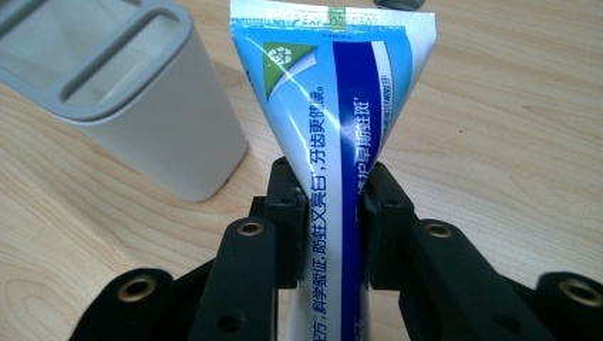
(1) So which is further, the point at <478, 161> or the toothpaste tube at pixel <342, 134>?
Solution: the point at <478, 161>
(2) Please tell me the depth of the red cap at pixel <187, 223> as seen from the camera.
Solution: not visible
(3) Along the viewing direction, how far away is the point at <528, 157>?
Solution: 8.3 inches
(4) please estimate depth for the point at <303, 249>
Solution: 3.2 inches
